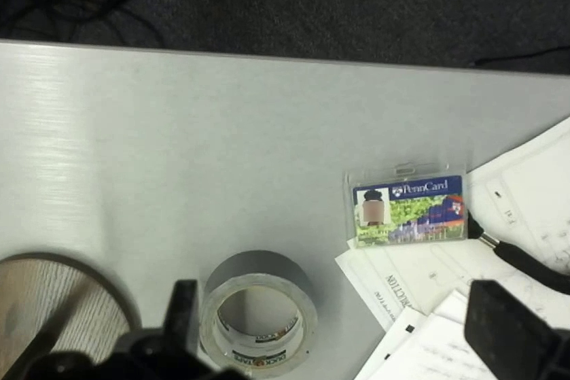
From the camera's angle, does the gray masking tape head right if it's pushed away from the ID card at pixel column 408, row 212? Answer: No.
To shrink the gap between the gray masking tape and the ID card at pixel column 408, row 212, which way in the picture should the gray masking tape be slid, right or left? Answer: Right.
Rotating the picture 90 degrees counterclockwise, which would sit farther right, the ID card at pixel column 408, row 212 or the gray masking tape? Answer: The gray masking tape.
